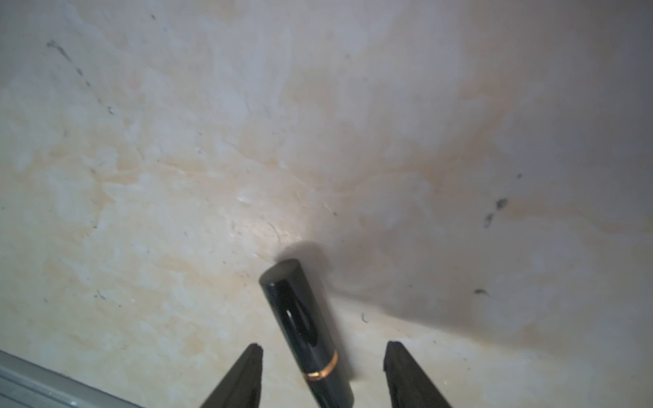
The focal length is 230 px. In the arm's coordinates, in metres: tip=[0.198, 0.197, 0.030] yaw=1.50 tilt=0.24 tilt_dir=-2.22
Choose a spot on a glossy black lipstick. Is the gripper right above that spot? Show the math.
Glossy black lipstick: pixel (304, 324)
Going straight down, the gripper lands at: (329, 328)
Offset right in the picture ≈ -0.009 m
Offset up in the picture ≈ 0.005 m
Picture right, in the arm's axes = (cos(yaw), sin(yaw)) = (cos(1.50), sin(1.50)) = (0.071, 0.997)
Picture up, in the arm's axes = (-sin(yaw), cos(yaw)) = (-0.997, 0.071)
Move = offset right × picture right + offset up × picture up = -0.009 × (0.071, 0.997) + 0.005 × (-0.997, 0.071) = (-0.006, -0.009) m
Goal = tip + move = (0.198, 0.197) + (-0.006, -0.009) = (0.192, 0.188) m
Distance to move = √((-0.006)² + (-0.009)²) = 0.011 m
Lined up (within 0.02 m)? 0.011 < 0.02, so yes
